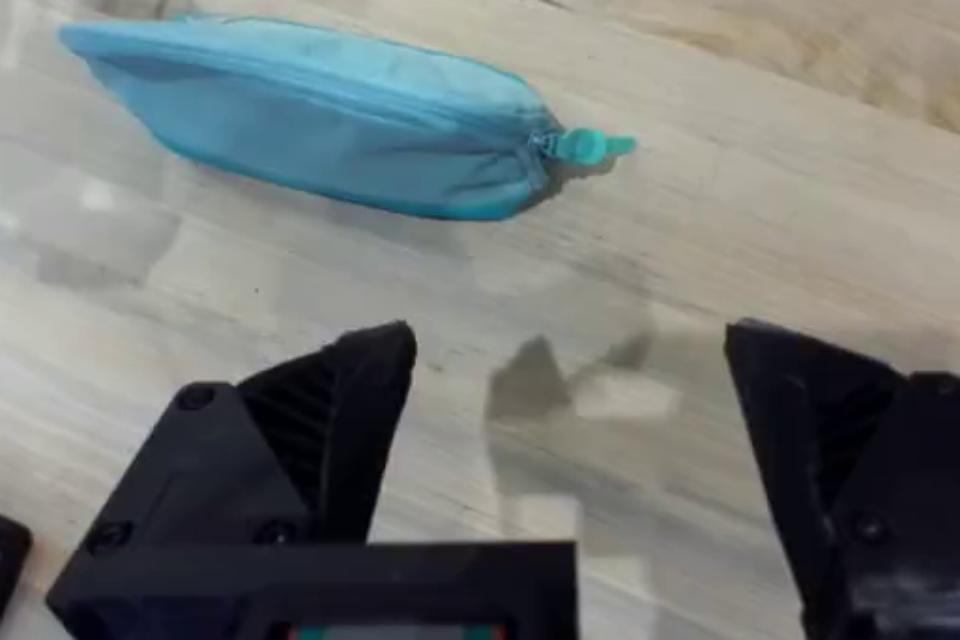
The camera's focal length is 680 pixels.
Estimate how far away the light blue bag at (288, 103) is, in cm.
30.7
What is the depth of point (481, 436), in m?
0.363
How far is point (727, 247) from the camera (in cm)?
36.0
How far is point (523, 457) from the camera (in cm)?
36.1
